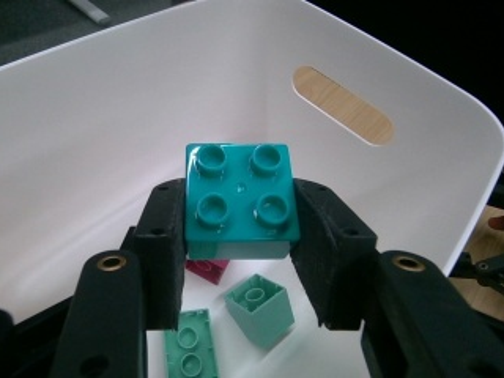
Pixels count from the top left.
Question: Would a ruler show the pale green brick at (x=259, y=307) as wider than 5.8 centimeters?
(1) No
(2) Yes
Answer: (1)

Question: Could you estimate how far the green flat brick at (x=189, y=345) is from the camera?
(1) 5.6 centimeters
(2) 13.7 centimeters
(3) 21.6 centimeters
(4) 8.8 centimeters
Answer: (3)

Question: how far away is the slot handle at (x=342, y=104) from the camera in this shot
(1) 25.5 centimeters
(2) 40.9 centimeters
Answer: (2)

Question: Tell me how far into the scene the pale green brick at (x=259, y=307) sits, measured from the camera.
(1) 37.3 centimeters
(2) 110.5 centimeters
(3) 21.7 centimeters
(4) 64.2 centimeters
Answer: (3)

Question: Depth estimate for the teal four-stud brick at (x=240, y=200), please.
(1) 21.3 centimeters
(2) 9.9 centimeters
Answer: (2)

